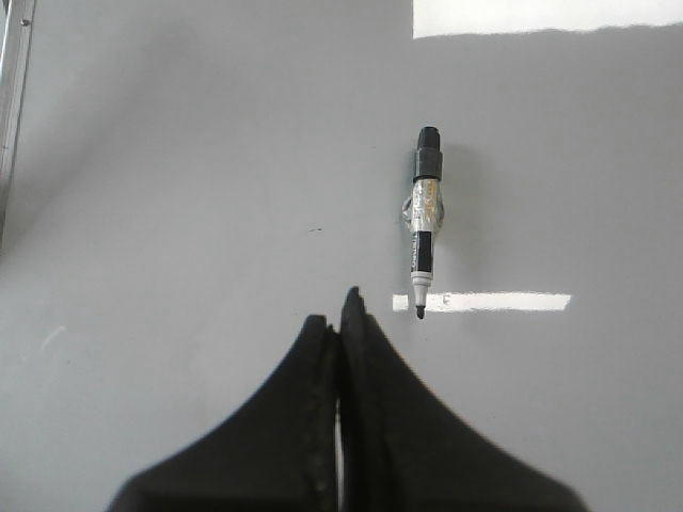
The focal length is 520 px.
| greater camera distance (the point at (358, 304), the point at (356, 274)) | The point at (356, 274) |
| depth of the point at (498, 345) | 36.3 cm |
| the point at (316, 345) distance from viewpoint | 10.7 cm |
